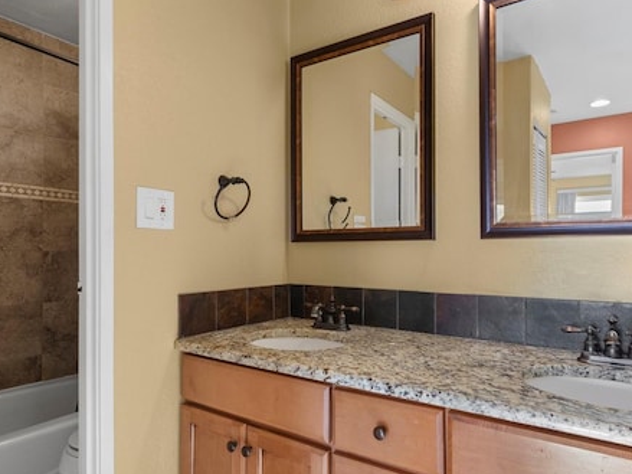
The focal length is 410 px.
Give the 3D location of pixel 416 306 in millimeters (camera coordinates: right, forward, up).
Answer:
(401, 1559, -274)

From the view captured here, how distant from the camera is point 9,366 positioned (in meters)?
2.56

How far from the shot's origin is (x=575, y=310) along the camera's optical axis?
1211mm

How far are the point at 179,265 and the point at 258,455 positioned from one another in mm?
708

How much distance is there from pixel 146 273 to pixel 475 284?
115 cm

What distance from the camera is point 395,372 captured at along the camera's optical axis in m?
1.02

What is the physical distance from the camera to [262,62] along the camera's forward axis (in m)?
1.91

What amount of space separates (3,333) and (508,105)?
115 inches

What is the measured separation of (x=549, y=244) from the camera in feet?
4.23

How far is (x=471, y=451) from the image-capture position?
82cm

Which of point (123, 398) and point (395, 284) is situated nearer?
point (123, 398)

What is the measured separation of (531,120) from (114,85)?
1363 millimetres

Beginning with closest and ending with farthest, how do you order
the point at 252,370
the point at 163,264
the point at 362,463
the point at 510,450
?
the point at 510,450, the point at 362,463, the point at 252,370, the point at 163,264

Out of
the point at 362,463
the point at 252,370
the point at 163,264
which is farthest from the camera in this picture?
the point at 163,264

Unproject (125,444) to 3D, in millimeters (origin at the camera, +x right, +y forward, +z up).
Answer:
(-602, 1348, -669)

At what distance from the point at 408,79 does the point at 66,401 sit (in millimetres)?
2779

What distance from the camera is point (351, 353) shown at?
4.05 feet

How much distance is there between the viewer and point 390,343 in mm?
1364

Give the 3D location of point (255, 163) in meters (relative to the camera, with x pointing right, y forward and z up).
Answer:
(-0.25, 1.85, 0.32)

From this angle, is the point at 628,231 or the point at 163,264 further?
the point at 163,264

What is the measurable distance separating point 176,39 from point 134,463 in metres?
1.46

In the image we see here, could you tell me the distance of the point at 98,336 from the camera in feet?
4.26

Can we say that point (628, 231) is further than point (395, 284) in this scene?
No
